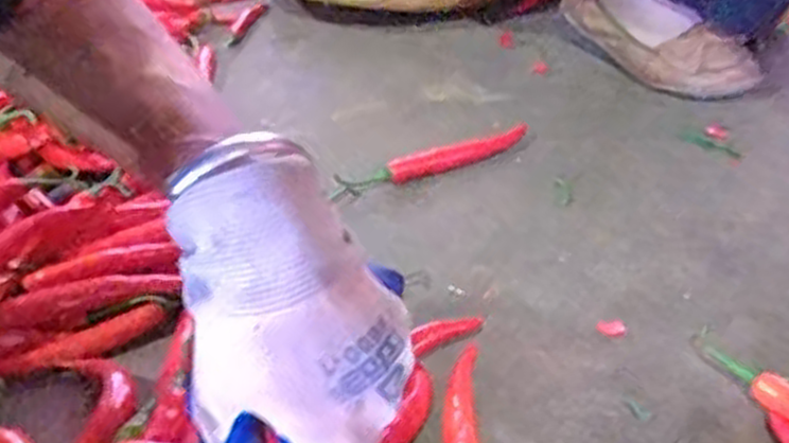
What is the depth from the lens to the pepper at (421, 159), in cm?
69.3
